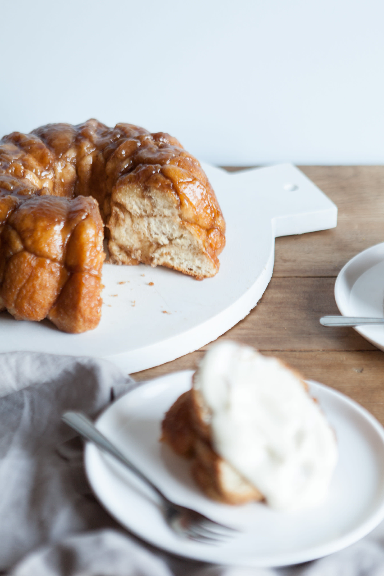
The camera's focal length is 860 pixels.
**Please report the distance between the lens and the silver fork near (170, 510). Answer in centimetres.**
Estimated at 53.0 centimetres.

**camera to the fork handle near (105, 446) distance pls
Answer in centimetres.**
Somewhere near 55.6 centimetres.

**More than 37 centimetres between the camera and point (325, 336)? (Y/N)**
Y.

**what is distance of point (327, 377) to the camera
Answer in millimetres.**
Around 718 millimetres.

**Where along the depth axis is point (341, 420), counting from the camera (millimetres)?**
593 millimetres.

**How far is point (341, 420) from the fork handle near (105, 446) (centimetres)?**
Just about 16.4 centimetres.

